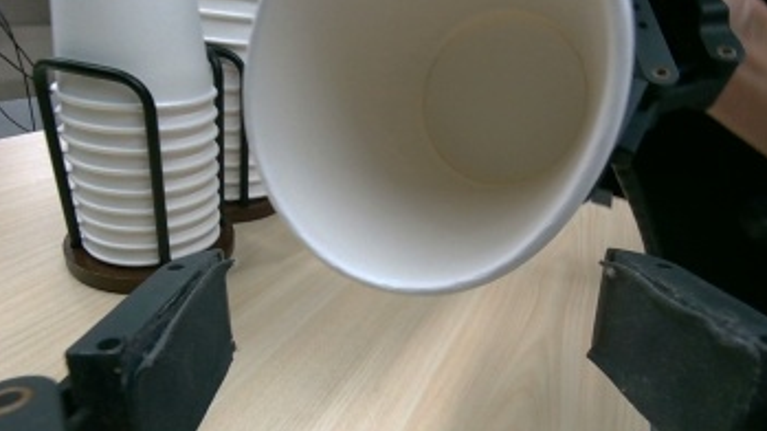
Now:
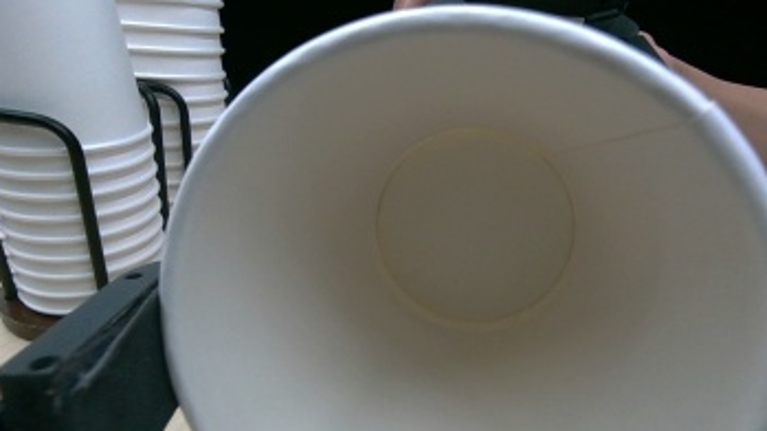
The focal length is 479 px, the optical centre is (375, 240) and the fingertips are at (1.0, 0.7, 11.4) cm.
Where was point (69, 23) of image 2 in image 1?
out of view
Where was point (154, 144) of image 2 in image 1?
[217, 107]
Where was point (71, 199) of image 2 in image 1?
[141, 153]
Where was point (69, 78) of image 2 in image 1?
[147, 36]
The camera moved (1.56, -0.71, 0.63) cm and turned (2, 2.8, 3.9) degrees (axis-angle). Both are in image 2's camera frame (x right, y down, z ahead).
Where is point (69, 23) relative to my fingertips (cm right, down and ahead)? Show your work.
In image 1: out of view, so can't triangulate
Depth by eye ≈ 22.7 cm
Right of the camera ≈ -14.7 cm
Down from the camera ≈ -10.4 cm
From the fingertips = (right, down, depth) - fingertips = (-14.7, -10.4, 22.7) - (1.0, 0.7, 11.4) = (-15.7, -11.1, 11.3) cm
Is that point where the fingertips would close? no
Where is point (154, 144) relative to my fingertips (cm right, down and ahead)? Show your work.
In image 1: (217, 107)
Lens distortion: small
Corrected for the turn = (217, 107) rotated by (-2, -2.8, -3.9) degrees = (184, 135)
Shift in x = 184 - 154 = 30 px
Pixels from centre = 184 - 375 = -191 px
Depth = (focal length × move right - pixels from centre × move ahead) / shift = (479 × 1.56 - (-191) × 0.63) / 30 = (747.24 - (-120.33)) / 30 = 867.57 / 30 = 28.9 cm
Right of the camera = (x - centre x) × depth / focal length = (154 - 375) × 28.9 / 479 = -13.3 cm
Down from the camera = (y - centre y) × depth / focal length = (144 - 240) × 28.9 / 479 = -5.8 cm
From the fingertips = (right, down, depth) - fingertips = (-13.3, -5.8, 28.9) - (1.0, 0.7, 11.4) = (-14.3, -6.5, 17.5) cm
Is that point where the fingertips would close? no
